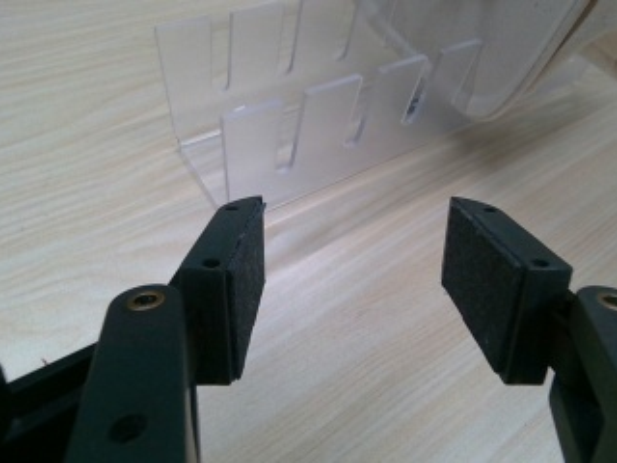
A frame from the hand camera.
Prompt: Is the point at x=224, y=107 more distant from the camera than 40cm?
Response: no

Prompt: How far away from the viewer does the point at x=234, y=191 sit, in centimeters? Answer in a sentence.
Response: From the lens, the point at x=234, y=191 is about 18.7cm away.

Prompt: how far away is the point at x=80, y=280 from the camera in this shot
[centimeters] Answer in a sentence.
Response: In this image, the depth of the point at x=80, y=280 is roughly 18.5cm.

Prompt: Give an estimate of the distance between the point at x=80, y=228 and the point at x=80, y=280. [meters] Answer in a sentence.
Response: The real-world distance between the point at x=80, y=228 and the point at x=80, y=280 is approximately 0.029m.

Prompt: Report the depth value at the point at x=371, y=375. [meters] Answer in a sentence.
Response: The point at x=371, y=375 appears at a camera distance of 0.171m.

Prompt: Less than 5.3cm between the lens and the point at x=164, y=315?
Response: no

